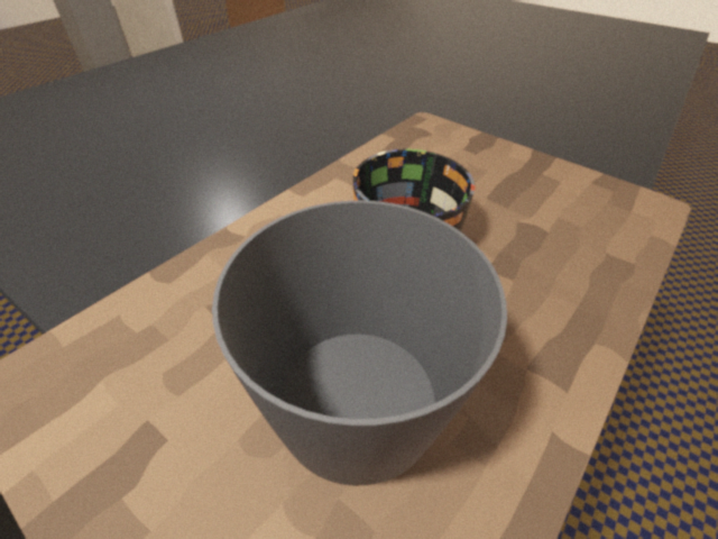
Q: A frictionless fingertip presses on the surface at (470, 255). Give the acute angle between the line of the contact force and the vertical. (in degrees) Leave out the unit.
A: 85
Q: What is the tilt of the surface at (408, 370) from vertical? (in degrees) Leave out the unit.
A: 90
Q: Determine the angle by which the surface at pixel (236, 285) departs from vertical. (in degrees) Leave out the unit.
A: 5
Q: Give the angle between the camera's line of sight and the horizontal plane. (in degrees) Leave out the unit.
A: 45
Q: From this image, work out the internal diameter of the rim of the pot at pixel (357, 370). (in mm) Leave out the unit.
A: 153
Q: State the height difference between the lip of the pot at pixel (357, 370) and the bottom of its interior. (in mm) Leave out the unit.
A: 130
